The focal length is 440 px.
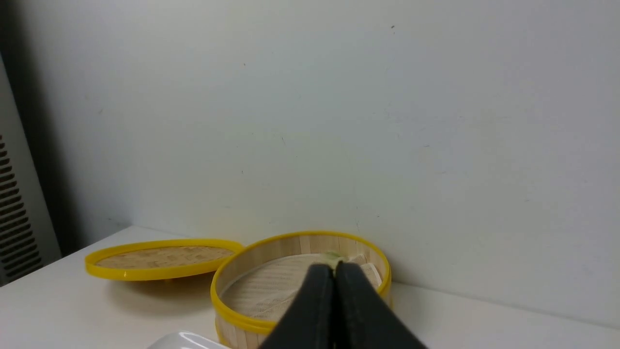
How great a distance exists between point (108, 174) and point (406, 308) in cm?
76.5

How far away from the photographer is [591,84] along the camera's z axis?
0.507m

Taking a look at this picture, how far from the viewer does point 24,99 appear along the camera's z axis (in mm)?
1115

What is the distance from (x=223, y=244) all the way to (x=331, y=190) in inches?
10.19

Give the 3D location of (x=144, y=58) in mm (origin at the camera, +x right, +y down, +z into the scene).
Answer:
(-340, -240, 857)

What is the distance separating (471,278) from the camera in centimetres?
66.4

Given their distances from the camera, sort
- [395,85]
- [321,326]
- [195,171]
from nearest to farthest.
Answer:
1. [321,326]
2. [395,85]
3. [195,171]

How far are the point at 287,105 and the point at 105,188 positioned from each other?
59.4 centimetres

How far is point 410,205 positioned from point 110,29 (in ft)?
2.240

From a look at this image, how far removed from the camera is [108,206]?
3.570ft

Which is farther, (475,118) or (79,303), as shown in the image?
(79,303)

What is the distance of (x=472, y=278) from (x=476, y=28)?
0.356 m

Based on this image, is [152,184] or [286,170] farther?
[152,184]

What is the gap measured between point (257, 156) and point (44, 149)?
0.703 meters

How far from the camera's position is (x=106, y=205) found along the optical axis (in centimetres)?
109.3

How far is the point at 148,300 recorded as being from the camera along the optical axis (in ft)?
2.415

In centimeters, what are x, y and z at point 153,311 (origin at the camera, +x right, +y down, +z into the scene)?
(-26.3, 20.6, 70.3)

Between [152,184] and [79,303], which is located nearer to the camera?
[79,303]

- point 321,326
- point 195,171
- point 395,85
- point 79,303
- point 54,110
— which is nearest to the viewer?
point 321,326

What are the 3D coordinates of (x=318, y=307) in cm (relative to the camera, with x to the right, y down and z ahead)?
(0.0, 2.6, 9.1)

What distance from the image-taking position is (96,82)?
95.4 centimetres

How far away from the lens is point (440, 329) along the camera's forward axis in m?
0.605

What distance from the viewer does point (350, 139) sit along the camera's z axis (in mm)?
687
